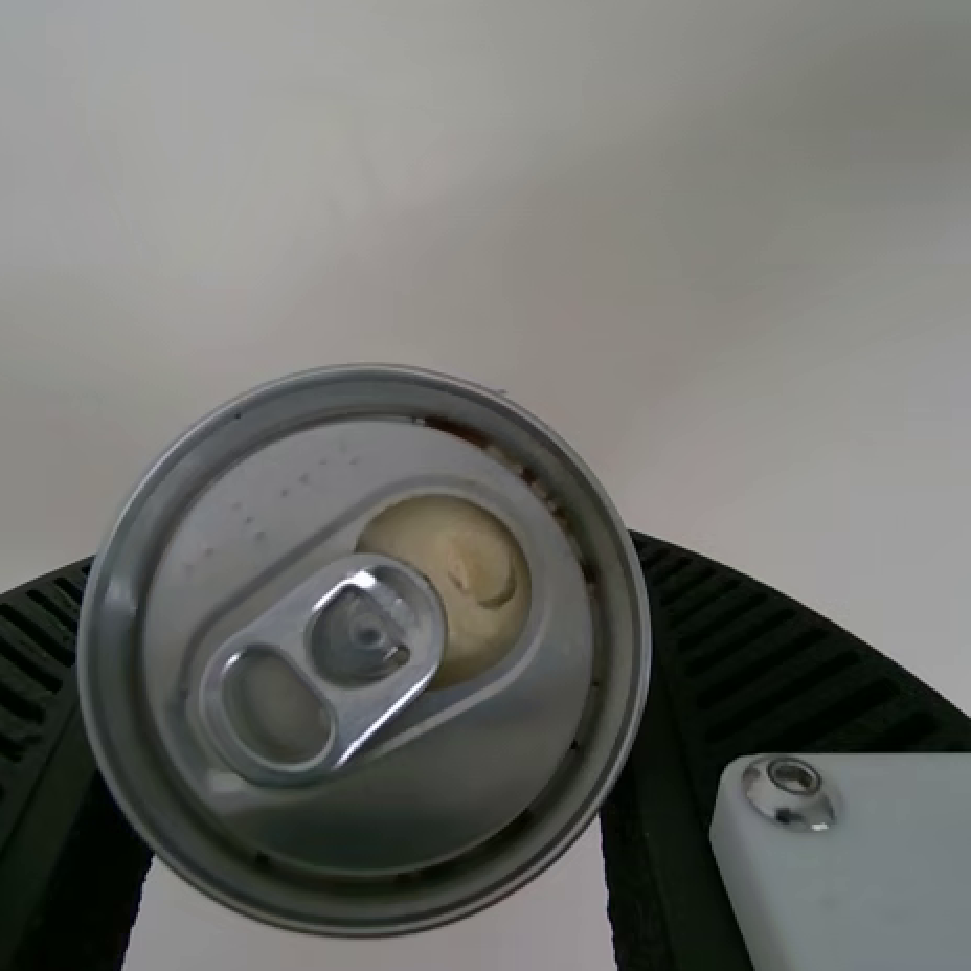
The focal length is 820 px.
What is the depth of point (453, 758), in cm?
8.6
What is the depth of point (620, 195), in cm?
29.2
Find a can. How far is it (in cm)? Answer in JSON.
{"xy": [367, 645], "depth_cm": 8.6}
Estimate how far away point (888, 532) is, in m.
0.283
